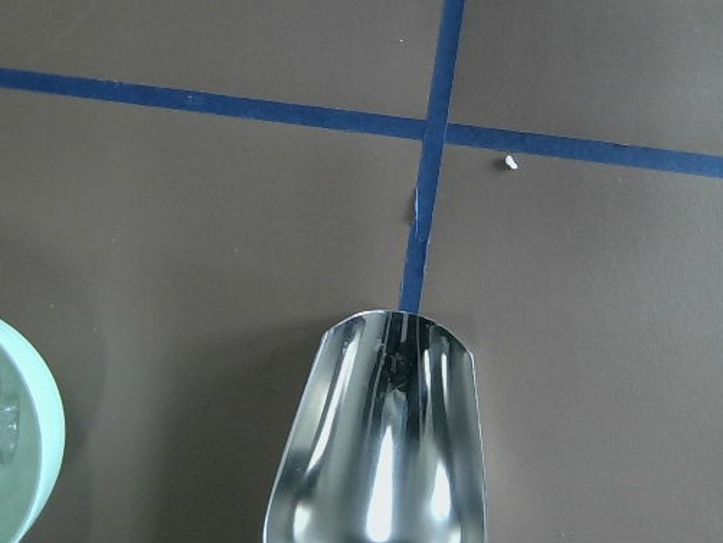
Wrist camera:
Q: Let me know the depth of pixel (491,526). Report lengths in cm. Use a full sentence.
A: Looking through the camera, pixel (491,526) is about 32.5 centimeters away.
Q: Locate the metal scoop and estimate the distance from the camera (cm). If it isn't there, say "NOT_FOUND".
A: (379,487), 30.2 centimeters
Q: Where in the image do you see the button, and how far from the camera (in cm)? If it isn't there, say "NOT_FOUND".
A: NOT_FOUND
